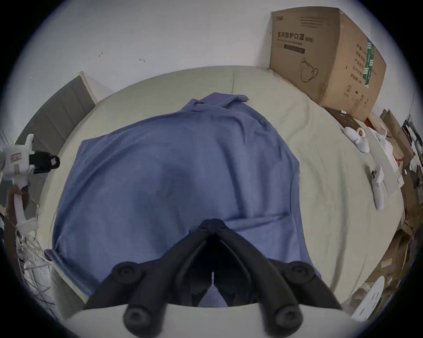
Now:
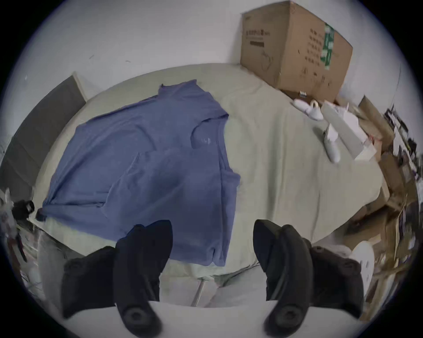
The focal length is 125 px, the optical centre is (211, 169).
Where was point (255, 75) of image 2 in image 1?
[293, 86]
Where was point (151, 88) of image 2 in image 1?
[175, 95]
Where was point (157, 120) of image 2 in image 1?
[196, 156]
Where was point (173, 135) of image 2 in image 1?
[230, 193]
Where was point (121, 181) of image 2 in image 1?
hidden
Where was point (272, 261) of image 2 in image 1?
on the gripper
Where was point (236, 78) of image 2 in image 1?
[279, 90]
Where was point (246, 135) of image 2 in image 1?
[320, 192]
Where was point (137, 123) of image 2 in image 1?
[165, 158]
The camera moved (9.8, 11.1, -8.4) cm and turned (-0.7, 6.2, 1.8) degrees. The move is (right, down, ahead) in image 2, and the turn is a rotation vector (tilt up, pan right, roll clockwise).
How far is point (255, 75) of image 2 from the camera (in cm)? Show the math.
Match in image 1: (293, 86)
Lens distortion: too large to triangulate
Depth ≈ 57.8 cm
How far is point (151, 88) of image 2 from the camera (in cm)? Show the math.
Match in image 1: (175, 95)
Lens distortion: too large to triangulate
Depth ≈ 46.5 cm
